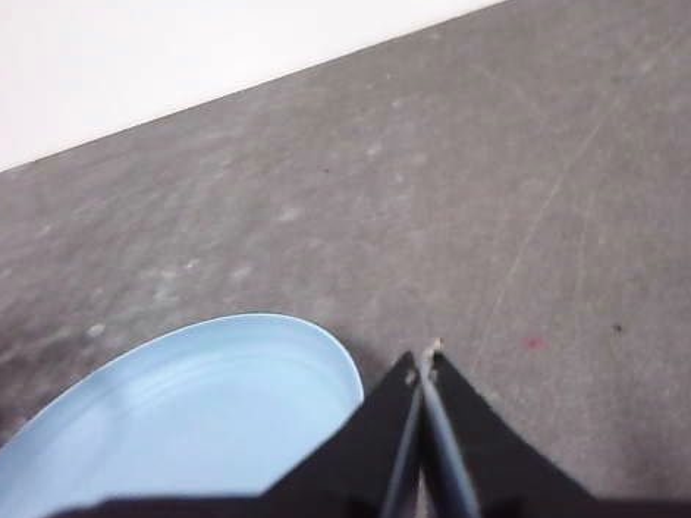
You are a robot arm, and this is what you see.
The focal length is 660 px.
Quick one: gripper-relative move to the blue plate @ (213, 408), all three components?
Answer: Estimate: 10.2 cm left, 12.2 cm down and 15.9 cm forward.
